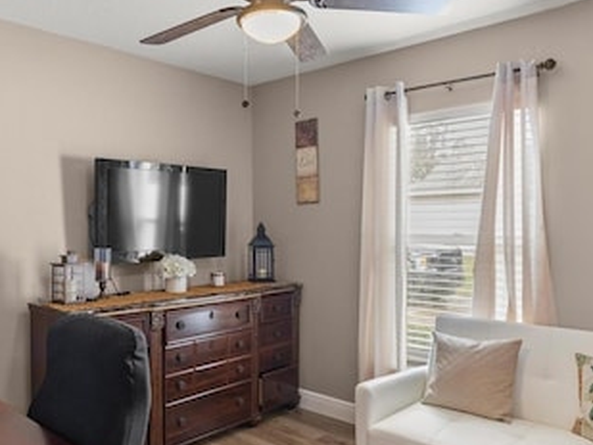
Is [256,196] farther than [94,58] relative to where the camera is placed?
Yes

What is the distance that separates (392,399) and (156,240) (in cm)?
183

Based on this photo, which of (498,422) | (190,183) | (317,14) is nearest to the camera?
(498,422)

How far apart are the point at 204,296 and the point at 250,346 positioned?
1.75ft

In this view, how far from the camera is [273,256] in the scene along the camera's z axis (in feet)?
13.9

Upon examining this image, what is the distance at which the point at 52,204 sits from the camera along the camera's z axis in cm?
320

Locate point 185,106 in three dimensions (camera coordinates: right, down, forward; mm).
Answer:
(-845, -870, 3971)

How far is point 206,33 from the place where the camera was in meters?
3.24

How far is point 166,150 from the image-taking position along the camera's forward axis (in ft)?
12.6

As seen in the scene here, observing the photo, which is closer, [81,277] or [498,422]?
[498,422]

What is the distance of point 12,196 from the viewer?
3017 millimetres

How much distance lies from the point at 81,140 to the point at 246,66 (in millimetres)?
1327

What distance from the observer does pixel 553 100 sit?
298 centimetres

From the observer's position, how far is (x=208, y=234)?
392 cm

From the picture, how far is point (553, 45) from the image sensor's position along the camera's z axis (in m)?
2.98

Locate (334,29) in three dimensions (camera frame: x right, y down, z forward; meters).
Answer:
(0.22, -1.18, 3.28)

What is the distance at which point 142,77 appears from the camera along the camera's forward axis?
369 cm

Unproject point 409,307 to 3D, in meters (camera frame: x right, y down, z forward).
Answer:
(0.74, 0.56, 3.56)

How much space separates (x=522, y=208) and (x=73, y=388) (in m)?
2.46

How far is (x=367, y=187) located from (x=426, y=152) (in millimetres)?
439

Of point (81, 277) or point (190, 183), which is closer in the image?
point (81, 277)

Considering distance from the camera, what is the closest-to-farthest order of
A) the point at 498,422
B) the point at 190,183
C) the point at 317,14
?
the point at 498,422, the point at 317,14, the point at 190,183

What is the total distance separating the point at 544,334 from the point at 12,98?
317cm
